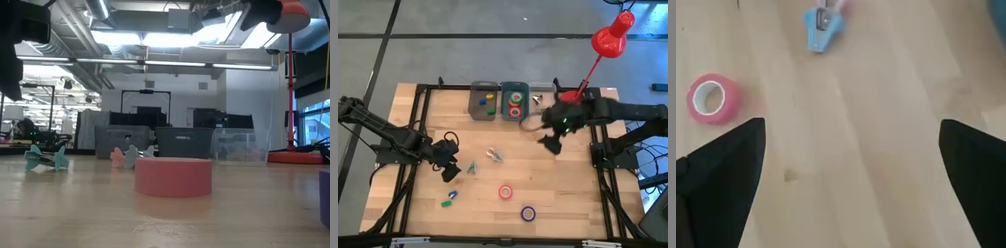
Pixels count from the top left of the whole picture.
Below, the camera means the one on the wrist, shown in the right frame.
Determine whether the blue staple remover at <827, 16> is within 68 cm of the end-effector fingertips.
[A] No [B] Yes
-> [B] Yes
